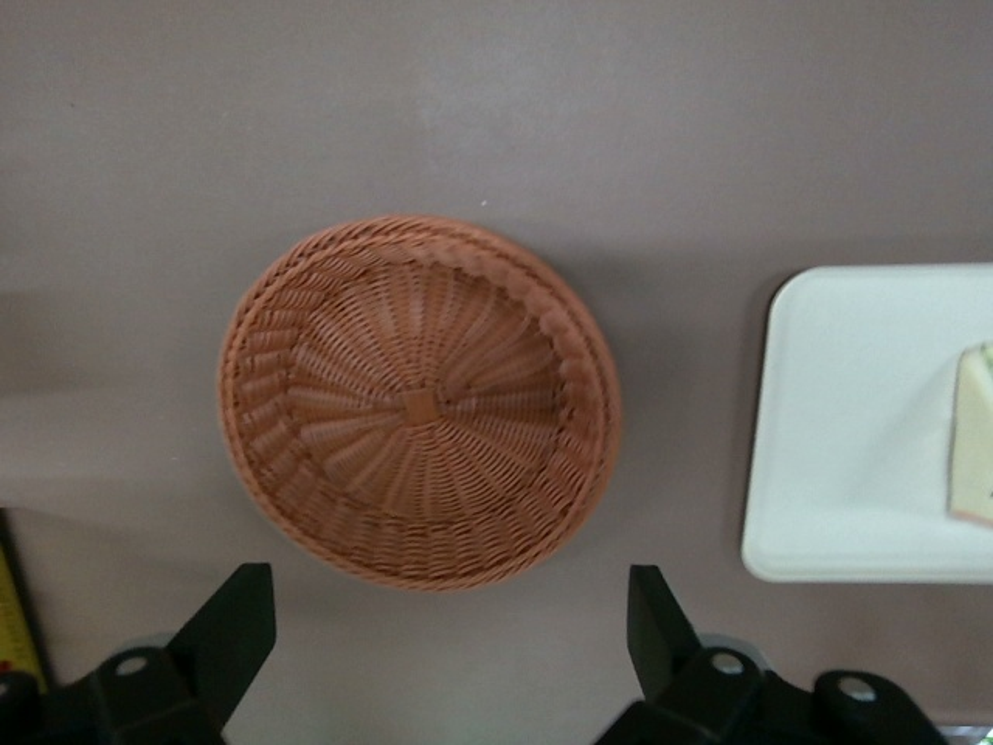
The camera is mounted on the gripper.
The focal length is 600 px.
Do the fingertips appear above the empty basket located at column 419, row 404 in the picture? no
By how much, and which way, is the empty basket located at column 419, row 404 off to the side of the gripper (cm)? left: 5.0 cm
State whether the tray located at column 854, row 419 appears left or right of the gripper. right
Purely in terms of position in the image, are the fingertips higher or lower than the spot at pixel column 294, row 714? higher
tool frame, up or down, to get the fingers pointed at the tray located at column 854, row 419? down
